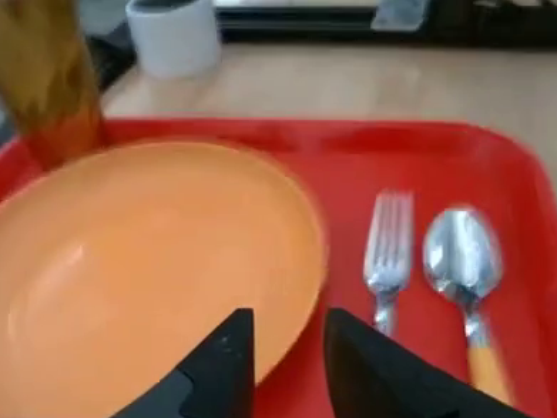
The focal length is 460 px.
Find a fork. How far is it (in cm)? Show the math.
Pixel: (389, 258)
Opposite edges: (363, 262), (412, 264)
Span in pixels = √((412 − 363)² + (264 − 262)²) = 49 px
Real span ≈ 3.0 cm
Distance from the camera = focal length × real span ÷ span in pixels = 460 × 3.0 ÷ 49 = 28.2 cm
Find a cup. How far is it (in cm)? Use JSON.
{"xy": [33, 73], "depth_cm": 33.0}
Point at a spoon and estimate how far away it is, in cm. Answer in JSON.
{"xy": [465, 280], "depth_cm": 27.0}
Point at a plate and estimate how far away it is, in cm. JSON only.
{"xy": [126, 280], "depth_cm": 32.5}
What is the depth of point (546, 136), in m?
0.375
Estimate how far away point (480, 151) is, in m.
0.356
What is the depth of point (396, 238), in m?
0.303
